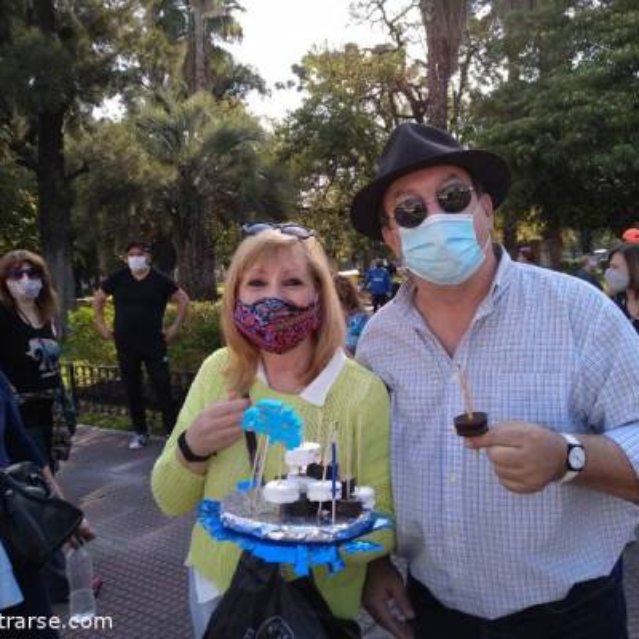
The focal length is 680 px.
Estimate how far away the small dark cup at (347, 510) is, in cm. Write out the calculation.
Edges: (335, 509), (362, 509)
Real size ≈ 6.5 cm
Apparent size = 362 - 335 = 27 px
Distance from the camera = focal length · real size / apparent size = 680 · 6.5 / 27 = 163.7 cm
